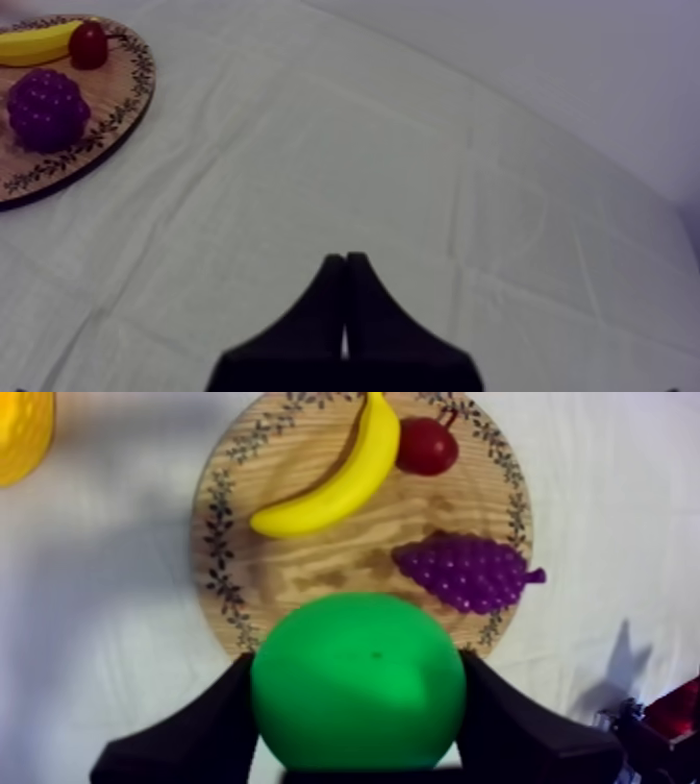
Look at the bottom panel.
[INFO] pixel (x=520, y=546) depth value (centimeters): 39
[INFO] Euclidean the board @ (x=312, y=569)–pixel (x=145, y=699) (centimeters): 20
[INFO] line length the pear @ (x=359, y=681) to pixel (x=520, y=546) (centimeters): 34
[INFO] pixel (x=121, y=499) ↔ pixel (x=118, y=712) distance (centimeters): 20
